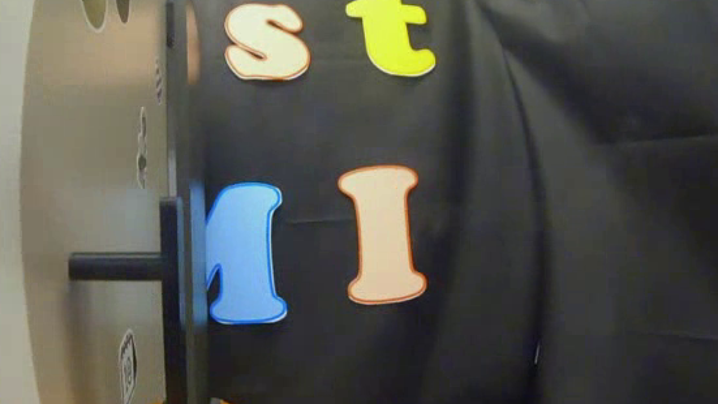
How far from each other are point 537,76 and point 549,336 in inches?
23.34

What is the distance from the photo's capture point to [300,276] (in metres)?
0.749

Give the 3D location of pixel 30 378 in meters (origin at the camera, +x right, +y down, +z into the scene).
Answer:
(-0.070, 0.046, 0.066)

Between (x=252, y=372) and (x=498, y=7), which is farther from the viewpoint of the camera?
(x=498, y=7)

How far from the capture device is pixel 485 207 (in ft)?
2.727

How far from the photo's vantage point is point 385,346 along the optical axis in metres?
0.777

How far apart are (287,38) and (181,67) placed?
0.457 meters

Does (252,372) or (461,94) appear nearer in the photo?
(252,372)

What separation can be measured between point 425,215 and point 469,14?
54.0 centimetres

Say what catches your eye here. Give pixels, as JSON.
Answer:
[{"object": "shoe cabinet door", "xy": [65, 181]}, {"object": "black handle", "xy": [115, 267]}]

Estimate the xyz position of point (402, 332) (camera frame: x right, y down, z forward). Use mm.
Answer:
(95, 278, 786)

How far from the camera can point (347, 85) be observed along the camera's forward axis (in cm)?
81.3

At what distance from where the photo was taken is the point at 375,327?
2.543 feet

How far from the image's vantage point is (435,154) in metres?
0.838

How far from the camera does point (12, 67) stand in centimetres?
6.7

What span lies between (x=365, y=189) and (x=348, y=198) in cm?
3.8

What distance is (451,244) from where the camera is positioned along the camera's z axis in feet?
2.702
